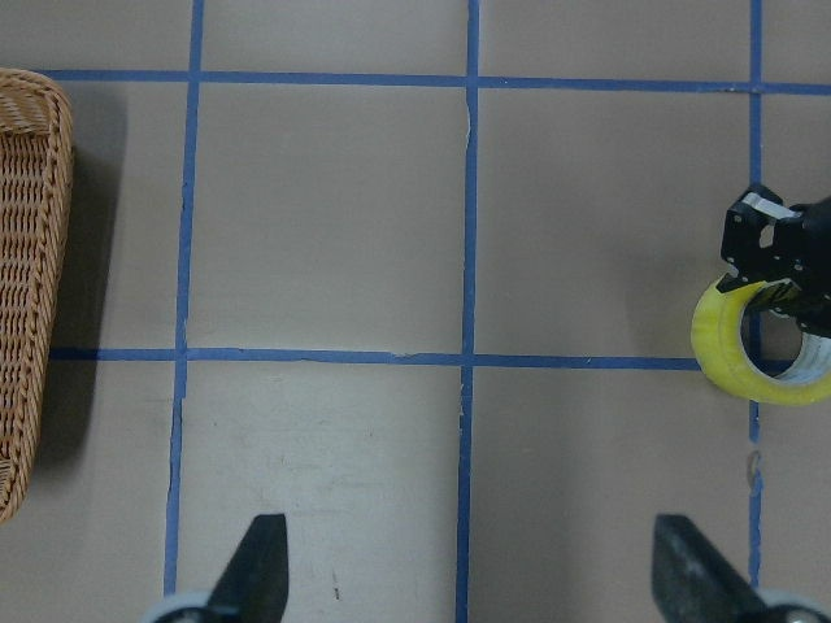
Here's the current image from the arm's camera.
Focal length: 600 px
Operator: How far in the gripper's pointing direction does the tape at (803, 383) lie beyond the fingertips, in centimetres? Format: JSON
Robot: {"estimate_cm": 29.6}
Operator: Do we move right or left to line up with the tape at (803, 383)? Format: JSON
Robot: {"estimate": "right"}
